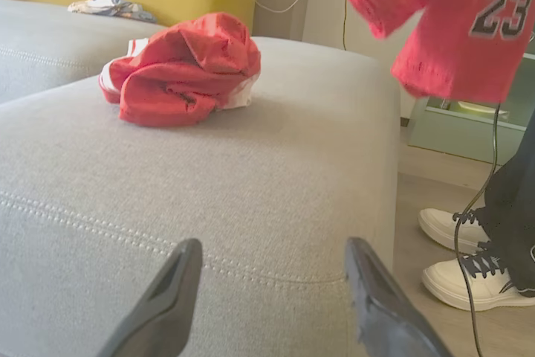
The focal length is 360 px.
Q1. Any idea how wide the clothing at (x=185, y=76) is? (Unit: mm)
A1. Just about 102 mm.

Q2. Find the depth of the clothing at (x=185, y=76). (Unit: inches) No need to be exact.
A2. I'd say 16 in.

